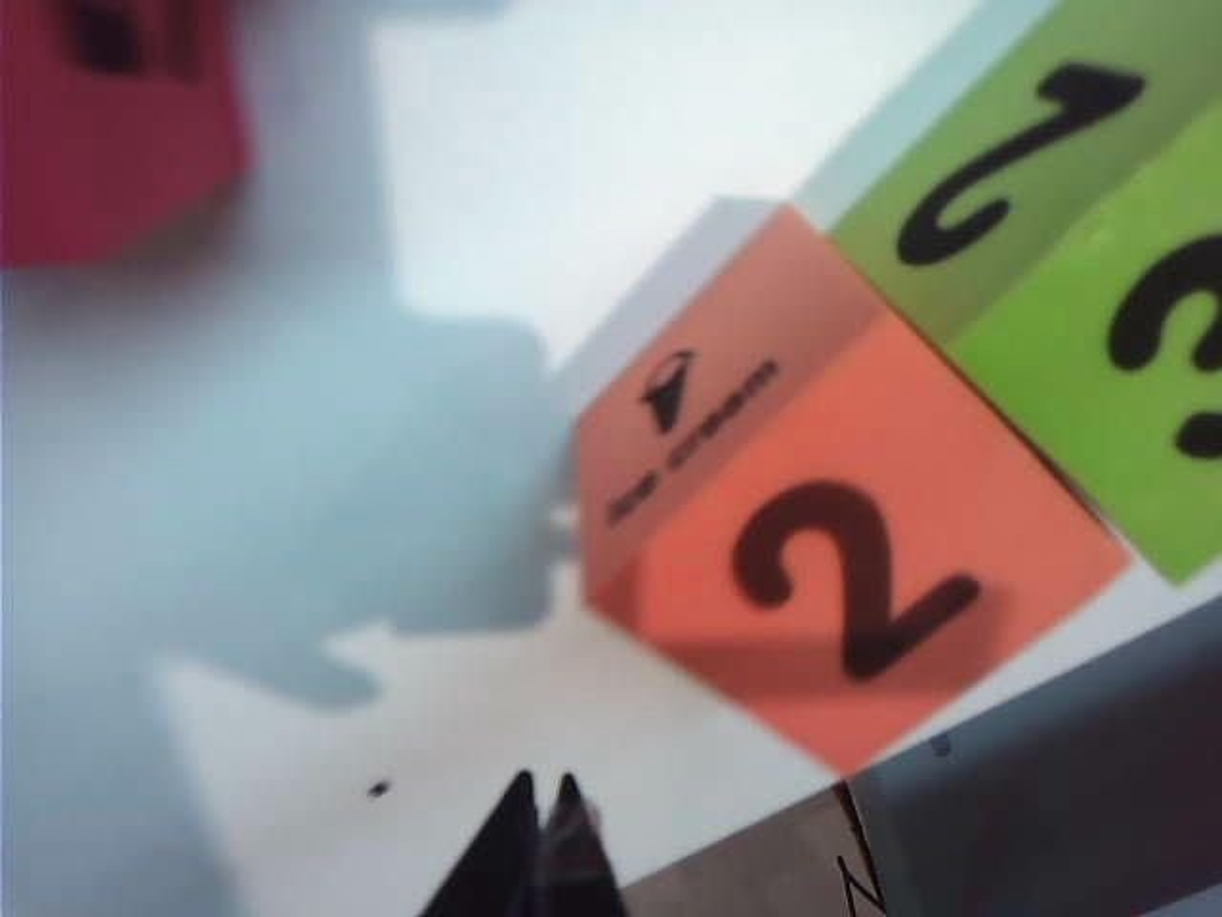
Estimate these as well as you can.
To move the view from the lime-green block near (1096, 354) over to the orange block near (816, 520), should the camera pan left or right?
Left.
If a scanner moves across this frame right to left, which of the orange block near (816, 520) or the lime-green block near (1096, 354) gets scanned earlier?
The lime-green block.
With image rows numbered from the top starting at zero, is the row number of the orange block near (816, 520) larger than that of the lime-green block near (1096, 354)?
Yes.
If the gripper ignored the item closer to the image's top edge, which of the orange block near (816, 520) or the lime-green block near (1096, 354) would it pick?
The orange block.
